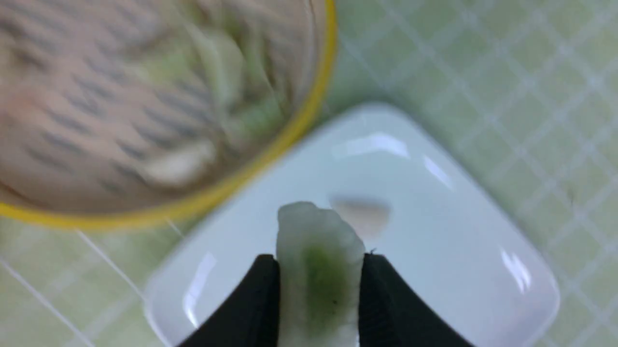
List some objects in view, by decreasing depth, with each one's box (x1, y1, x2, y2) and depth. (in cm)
- white plate: [145, 104, 560, 347], 34.2 cm
- beige food piece: [331, 199, 391, 239], 32.3 cm
- yellow rimmed basket: [0, 0, 337, 230], 28.7 cm
- beige food piece: [0, 31, 24, 86], 26.0 cm

